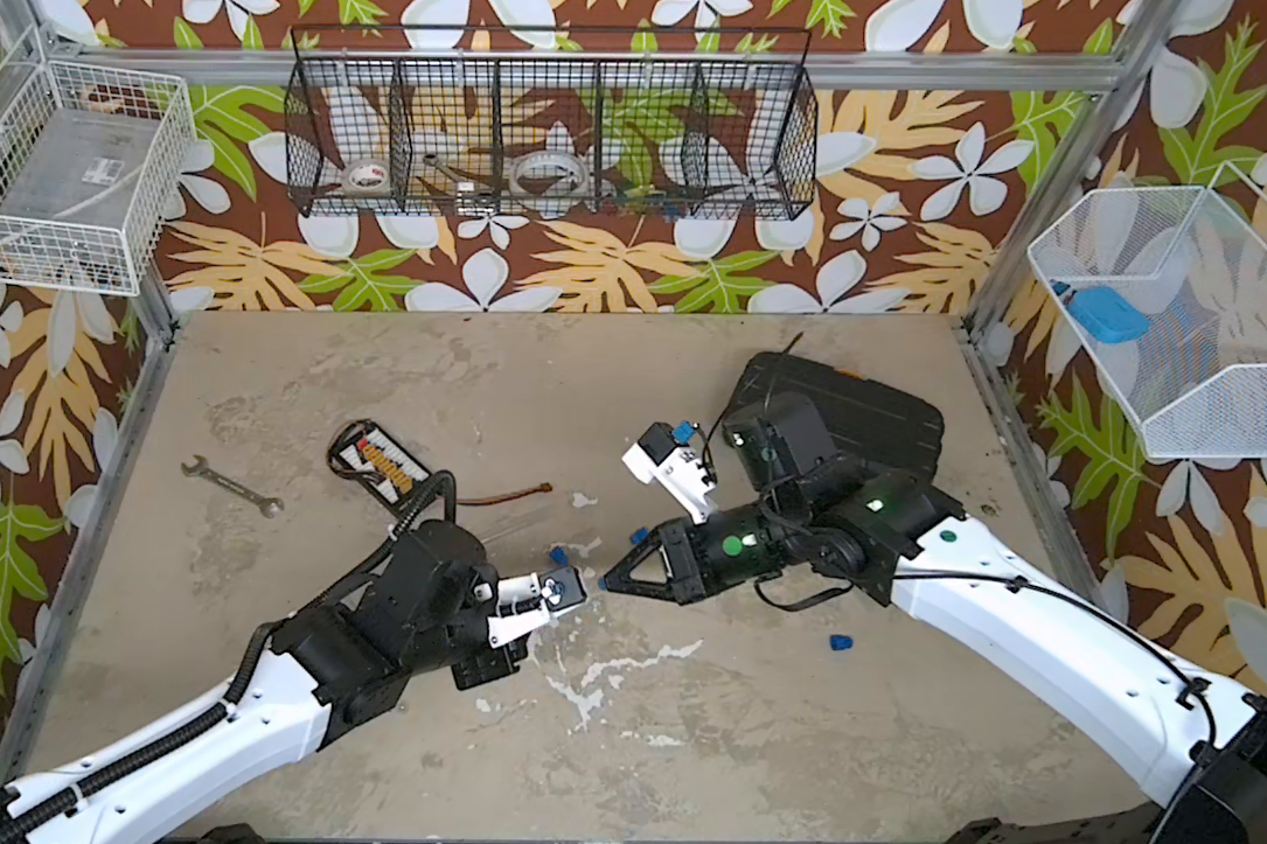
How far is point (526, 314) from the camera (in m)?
1.242
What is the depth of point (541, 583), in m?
0.688
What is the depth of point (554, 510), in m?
1.036
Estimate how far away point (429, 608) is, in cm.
62.6
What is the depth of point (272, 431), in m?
1.108
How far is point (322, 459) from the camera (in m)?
1.074
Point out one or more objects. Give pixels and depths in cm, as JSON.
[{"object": "black battery charging board", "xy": [362, 448], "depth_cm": 106.2}, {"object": "silver open-end wrench", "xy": [270, 506], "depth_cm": 102.9}]
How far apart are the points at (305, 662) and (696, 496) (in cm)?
33.3
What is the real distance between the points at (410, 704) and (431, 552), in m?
0.345
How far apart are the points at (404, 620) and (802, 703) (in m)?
0.488
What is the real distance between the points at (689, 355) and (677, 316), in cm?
8.2
